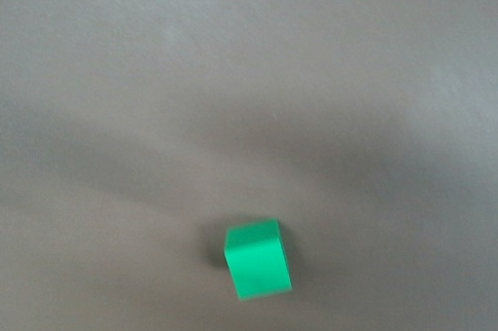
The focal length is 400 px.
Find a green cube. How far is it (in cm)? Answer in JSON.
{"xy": [254, 253], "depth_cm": 23.0}
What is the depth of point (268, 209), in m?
0.258
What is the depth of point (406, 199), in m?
0.258
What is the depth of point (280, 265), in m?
0.232
